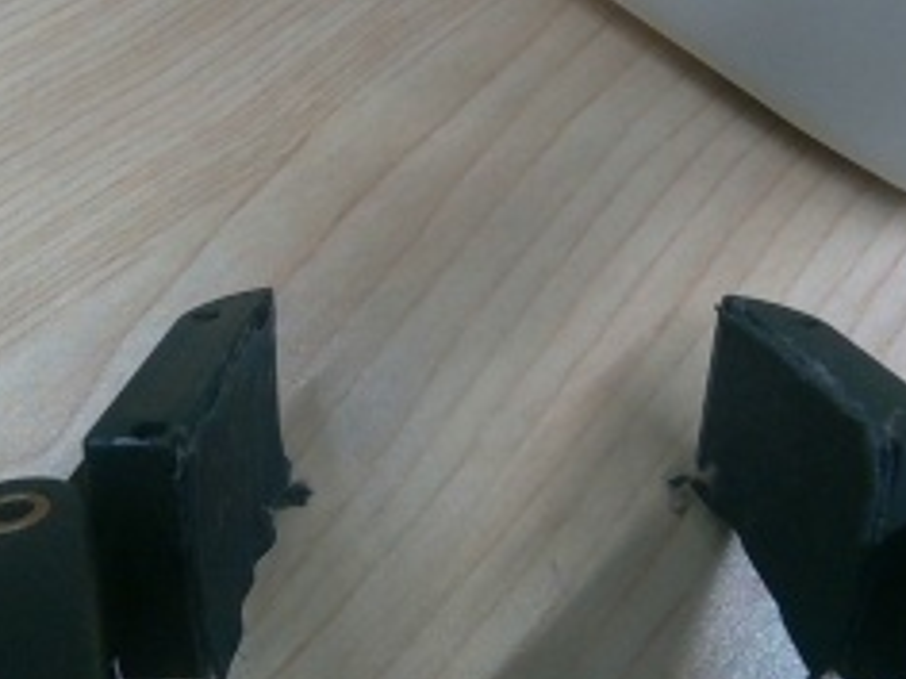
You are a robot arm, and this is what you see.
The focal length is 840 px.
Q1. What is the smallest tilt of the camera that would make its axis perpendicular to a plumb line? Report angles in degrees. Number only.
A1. 64

